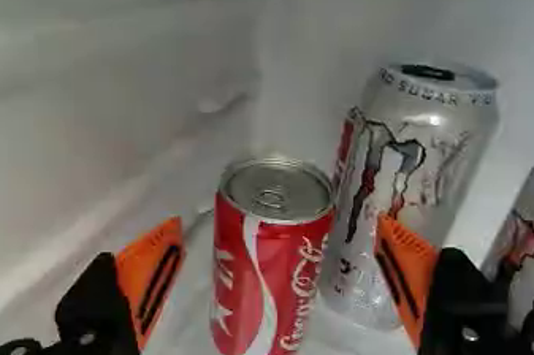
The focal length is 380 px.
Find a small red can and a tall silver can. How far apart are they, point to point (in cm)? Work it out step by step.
Small red can: at (273, 200), depth ≈ 16.4 cm
Tall silver can: at (417, 135), depth ≈ 18.2 cm
Offset across the image ≈ 7.5 cm
Depth offset = 18.2 - 16.4 = 1.8 cm
Distance = √(offset across the image² + depth offset²) = √(7.5² + 1.8²) = 7.7 cm
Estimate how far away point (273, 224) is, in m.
0.15
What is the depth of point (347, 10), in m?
0.28
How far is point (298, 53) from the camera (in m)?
0.31
